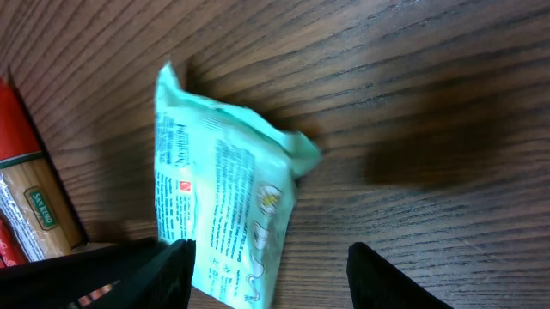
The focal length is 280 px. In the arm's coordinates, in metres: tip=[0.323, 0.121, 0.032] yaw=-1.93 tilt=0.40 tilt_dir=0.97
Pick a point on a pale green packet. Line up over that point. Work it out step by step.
Pale green packet: pixel (229, 162)
Spot straight below the gripper: (306, 201)
Gap right in the image ≈ -0.025 m
Gap up in the image ≈ 0.025 m
Image right, in the arm's axes = (cos(yaw), sin(yaw)) = (cos(-1.93), sin(-1.93)) = (-0.352, -0.936)
Image up, in the arm's axes = (-sin(yaw), cos(yaw)) = (0.936, -0.352)
Move = gap right × image right + gap up × image up = -0.025 × (-0.352, -0.936) + 0.025 × (0.936, -0.352) = (0.032, 0.015) m
New position = tip + move = (0.323, 0.121) + (0.032, 0.015) = (0.355, 0.136) m
Distance to move = √(0.032² + 0.015²) = 0.035 m
Lined up before the move (within 0.02 m)? 0.035 ≥ 0.02, so no
